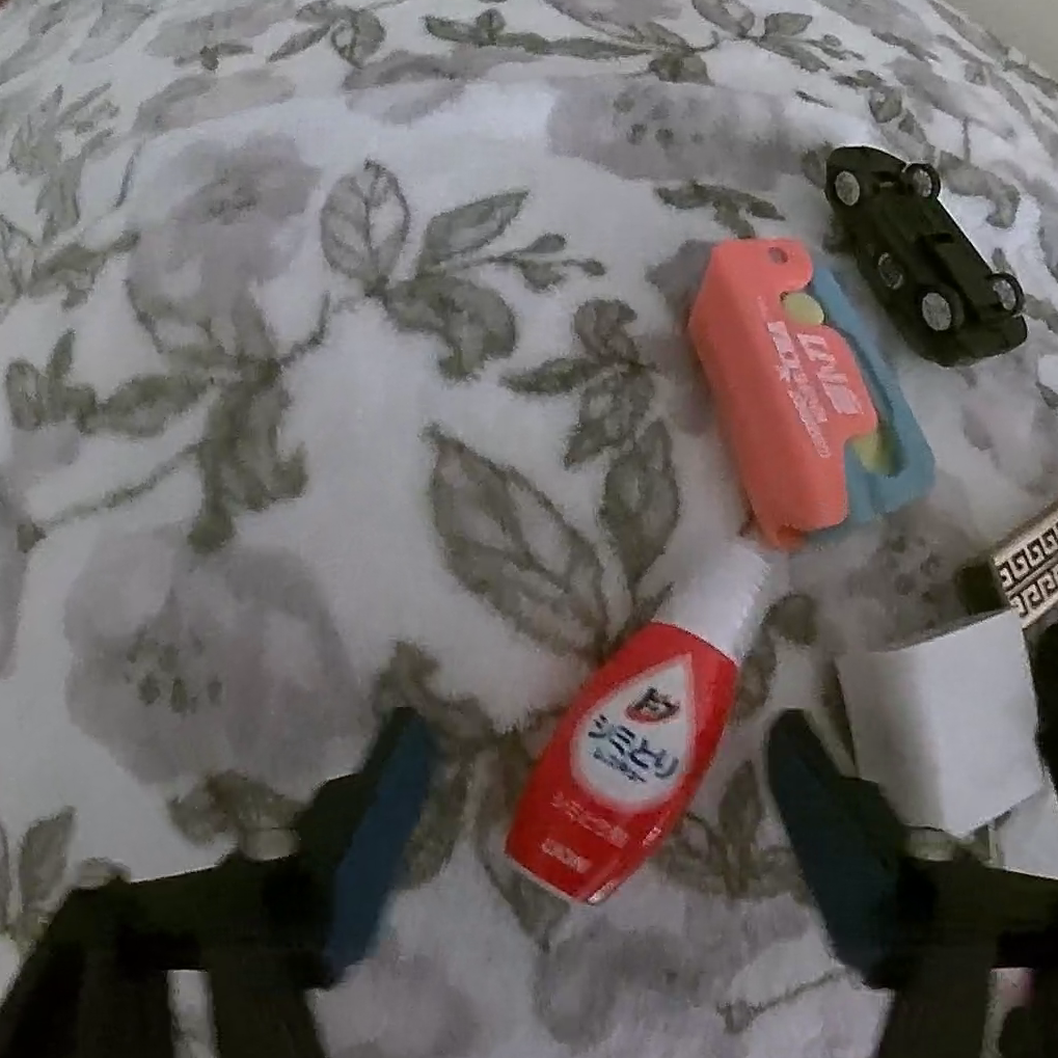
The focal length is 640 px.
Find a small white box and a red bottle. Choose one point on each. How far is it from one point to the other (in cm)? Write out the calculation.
Small white box: pixel (945, 716), depth ~ 10.8 cm
Red bottle: pixel (616, 778), depth ~ 10.5 cm
Gap in the image plane ~ 6.5 cm
Depth gap = 10.8 - 10.5 = 0.3 cm
Distance = sqrt(gap in the image plane**2 + depth gap**2) = sqrt(6.5**2 + 0.3**2) = 6.5 cm
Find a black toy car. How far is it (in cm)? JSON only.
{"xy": [956, 309], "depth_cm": 13.2}
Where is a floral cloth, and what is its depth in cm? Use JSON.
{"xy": [235, 379], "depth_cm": 13.1}
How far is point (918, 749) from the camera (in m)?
0.108
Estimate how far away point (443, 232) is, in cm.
14.6
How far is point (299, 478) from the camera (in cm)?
12.8
